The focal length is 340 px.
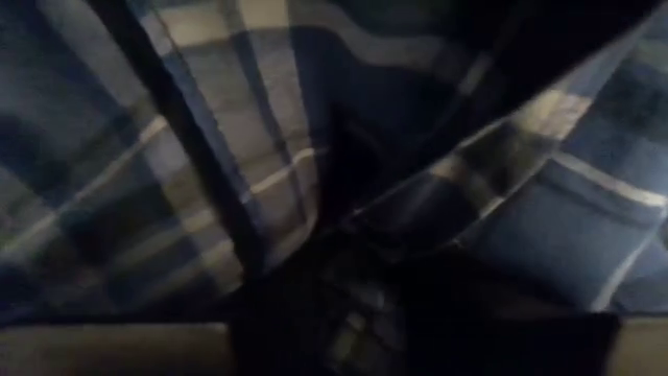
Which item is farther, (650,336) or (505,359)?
(505,359)

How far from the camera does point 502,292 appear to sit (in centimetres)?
6.3

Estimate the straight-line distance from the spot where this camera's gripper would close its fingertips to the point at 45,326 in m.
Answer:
0.086

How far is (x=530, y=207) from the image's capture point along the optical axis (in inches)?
3.01

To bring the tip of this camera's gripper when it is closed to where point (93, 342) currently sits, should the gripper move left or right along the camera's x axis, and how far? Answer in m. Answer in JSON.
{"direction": "left", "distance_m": 0.034}

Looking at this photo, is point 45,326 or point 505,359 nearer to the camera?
point 45,326

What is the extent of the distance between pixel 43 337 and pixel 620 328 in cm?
5.9

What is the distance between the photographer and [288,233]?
9.3cm

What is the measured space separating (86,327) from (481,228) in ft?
0.247

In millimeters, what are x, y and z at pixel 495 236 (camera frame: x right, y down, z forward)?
(38, 11, 79)

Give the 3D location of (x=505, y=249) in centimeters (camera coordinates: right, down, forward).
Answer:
(4.0, 1.4, 7.8)

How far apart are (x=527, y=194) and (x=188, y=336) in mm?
74

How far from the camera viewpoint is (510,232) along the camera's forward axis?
7.8 cm

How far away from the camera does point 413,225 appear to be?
0.286ft

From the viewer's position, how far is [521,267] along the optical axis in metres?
0.078

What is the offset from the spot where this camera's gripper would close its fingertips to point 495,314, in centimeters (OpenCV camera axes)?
(1.7, 0.3, -5.1)

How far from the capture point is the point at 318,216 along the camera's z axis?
0.097 metres

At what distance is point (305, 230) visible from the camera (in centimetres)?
9.5

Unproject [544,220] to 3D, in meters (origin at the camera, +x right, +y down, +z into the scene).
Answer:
(0.048, 0.007, 0.076)

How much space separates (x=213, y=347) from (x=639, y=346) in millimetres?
43

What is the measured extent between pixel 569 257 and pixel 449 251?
0.026 meters

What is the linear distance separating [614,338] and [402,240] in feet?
0.179

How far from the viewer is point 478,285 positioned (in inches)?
2.60
